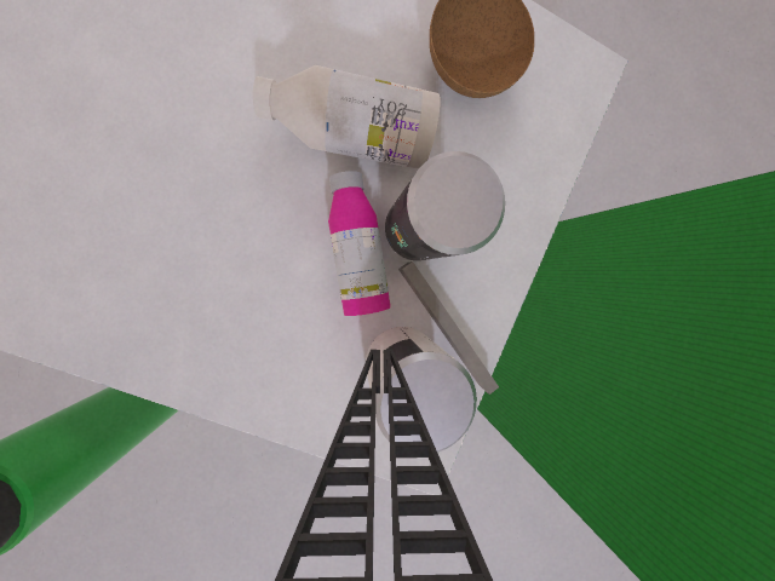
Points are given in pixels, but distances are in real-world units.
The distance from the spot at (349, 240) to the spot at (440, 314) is 11 cm.
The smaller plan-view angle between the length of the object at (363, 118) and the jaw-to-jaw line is 8 deg.
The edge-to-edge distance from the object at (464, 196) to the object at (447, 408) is 7 cm.
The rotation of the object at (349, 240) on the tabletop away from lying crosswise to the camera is 81 deg.
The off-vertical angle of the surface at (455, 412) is 90 deg.
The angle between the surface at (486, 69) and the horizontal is 2 deg.
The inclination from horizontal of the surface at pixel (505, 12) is 63 deg.
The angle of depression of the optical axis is 82 deg.
